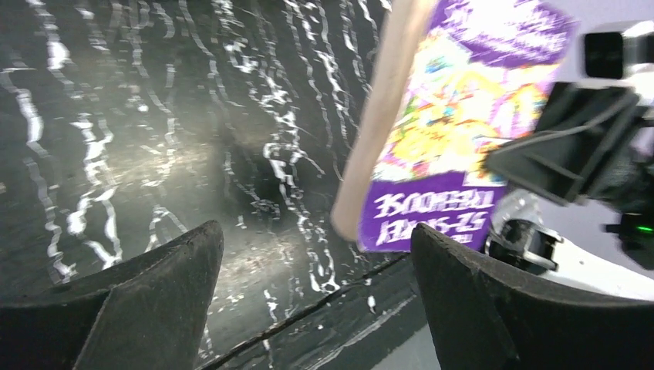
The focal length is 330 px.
How far should the hand move laterally to line up with the purple book? 12.1 centimeters to the right
Question for the scene: gripper goes 25 centimeters ahead in its facing direction — is the purple book still beyond it? Reply YES or NO. NO
